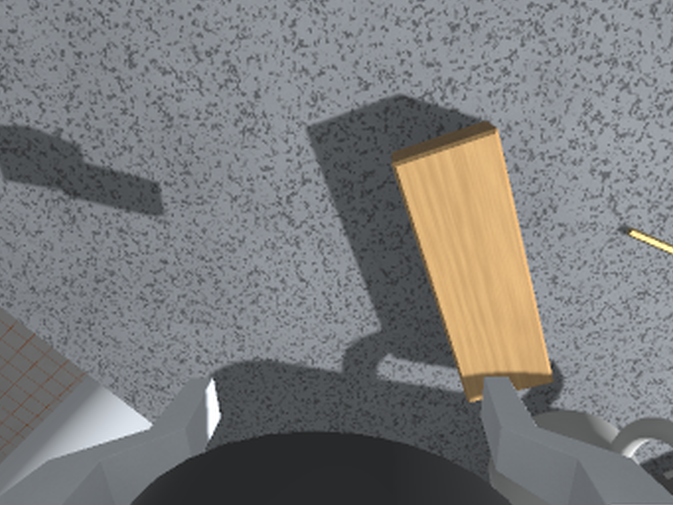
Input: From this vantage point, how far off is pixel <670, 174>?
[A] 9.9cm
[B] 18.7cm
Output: B
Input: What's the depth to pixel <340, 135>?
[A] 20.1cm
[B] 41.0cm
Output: A
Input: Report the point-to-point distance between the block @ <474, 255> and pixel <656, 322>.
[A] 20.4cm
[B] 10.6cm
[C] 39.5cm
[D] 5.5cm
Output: B
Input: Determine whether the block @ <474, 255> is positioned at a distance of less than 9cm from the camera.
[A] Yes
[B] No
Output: B
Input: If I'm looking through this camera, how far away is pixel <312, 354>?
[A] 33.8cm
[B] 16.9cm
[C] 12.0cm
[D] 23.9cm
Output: D
